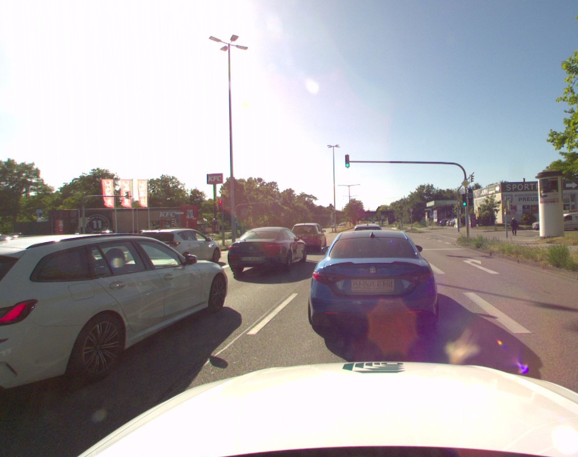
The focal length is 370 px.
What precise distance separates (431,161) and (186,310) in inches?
832

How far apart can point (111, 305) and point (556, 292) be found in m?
7.85

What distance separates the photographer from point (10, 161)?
92694mm

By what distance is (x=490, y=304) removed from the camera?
6.15 meters

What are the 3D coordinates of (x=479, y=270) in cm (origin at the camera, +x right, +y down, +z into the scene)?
(592, 130, 1053)

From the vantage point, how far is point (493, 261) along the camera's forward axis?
12963 mm

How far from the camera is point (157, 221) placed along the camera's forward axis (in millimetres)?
80204

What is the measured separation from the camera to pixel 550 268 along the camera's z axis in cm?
985

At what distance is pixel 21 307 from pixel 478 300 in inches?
260

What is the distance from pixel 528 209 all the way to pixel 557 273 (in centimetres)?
4776

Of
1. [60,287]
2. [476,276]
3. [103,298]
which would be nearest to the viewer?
[60,287]

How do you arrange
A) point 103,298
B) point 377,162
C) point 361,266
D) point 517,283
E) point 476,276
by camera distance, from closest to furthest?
point 103,298, point 361,266, point 517,283, point 476,276, point 377,162

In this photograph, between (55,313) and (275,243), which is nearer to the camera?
(55,313)

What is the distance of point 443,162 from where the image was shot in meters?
23.0

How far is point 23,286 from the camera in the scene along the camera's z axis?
369 centimetres

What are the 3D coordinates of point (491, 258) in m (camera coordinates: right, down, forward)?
(8.47, 1.25, 14.04)

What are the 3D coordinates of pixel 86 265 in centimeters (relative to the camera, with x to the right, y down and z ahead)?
(-280, 52, 613)

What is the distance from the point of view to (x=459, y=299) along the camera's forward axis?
6694 mm

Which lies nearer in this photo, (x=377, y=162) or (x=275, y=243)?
(x=275, y=243)

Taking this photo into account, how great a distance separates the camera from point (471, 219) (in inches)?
1994

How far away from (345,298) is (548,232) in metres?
20.8

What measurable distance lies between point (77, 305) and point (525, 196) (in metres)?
57.9

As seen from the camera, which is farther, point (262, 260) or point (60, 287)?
point (262, 260)
